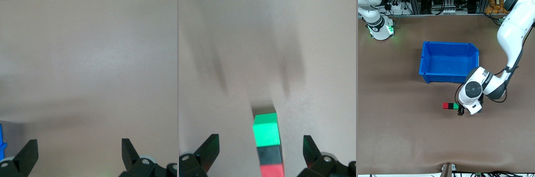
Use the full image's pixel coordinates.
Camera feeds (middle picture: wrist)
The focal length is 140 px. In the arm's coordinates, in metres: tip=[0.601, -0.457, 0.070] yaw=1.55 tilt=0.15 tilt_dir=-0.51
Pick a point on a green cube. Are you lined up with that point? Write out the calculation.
Green cube: at (266, 134)
Going straight down, the gripper lands at: (262, 141)
Error right in the picture: about 0.006 m
Error up in the picture: about 0.008 m
Picture right, in the arm's axes = (cos(yaw), sin(yaw)) = (cos(1.55), sin(1.55)) = (0.021, 1.000)
Picture up, in the arm's axes = (-sin(yaw), cos(yaw)) = (-1.000, 0.021)
Move = error right * picture right + error up * picture up = 0.006 * (0.021, 1.000) + 0.008 * (-1.000, 0.021) = (-0.008, 0.006) m
Goal = tip + move = (0.601, -0.457) + (-0.008, 0.006) = (0.593, -0.451) m
Distance to move = sqrt((-0.008)^2 + 0.006^2) = 0.010 m
Lined up (within 0.02 m)? 0.010 < 0.02, so yes
